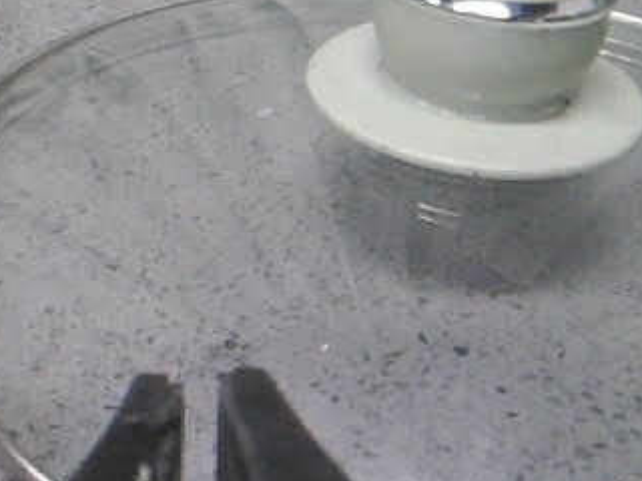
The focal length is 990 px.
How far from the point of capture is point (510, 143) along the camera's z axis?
204 millimetres

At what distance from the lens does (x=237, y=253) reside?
0.726ft

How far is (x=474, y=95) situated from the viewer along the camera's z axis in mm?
207

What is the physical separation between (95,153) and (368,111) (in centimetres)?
8.0

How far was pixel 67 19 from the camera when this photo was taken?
31.7cm

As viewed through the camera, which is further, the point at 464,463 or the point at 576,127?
the point at 576,127

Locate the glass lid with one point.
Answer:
(217, 229)

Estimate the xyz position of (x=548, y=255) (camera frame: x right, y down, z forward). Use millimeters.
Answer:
(51, 3, 232)

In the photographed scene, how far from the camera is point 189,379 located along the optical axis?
0.616 feet

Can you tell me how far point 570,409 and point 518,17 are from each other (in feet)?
0.25

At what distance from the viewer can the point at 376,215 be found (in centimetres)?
23.8

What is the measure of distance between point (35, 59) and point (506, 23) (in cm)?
15.0

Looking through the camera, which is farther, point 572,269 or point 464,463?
point 572,269

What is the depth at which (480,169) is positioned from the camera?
19.9 centimetres

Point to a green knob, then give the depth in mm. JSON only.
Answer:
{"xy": [496, 17], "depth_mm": 198}

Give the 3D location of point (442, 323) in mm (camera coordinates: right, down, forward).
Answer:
(25, 17, 209)

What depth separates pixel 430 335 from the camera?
206 mm

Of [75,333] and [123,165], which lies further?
[123,165]

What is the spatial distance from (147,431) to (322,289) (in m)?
0.12
